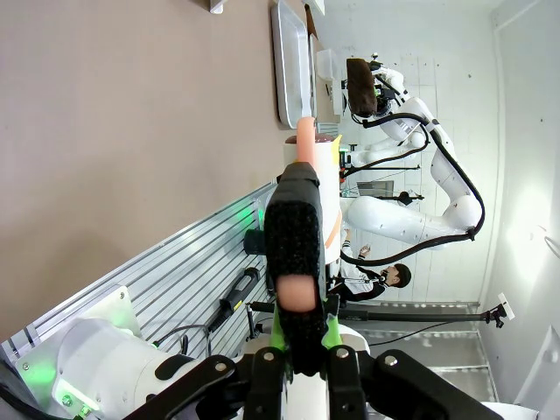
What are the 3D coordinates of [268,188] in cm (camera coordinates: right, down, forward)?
(-3.9, -8.8, 107.3)

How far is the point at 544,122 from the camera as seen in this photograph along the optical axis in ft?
7.63

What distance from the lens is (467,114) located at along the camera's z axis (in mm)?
3397

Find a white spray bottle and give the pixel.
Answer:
(325, 201)

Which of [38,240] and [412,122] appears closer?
[38,240]

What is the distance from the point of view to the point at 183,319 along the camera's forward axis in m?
0.64

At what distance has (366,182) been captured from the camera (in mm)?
3037

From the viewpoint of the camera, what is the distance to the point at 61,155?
23.0cm

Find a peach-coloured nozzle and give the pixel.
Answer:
(304, 140)

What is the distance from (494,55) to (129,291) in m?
4.51

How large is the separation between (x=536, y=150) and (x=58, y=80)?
378.7 cm

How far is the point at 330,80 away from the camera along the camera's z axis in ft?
8.18

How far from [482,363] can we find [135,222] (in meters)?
4.18

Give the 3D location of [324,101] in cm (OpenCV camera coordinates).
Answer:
(34.5, -87.5, 234.8)

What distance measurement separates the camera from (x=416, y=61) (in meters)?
3.44

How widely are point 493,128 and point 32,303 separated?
174.65 inches

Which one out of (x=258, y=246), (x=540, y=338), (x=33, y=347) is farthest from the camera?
(x=540, y=338)

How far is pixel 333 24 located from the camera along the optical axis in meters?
3.65

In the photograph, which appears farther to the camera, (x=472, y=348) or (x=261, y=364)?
(x=472, y=348)
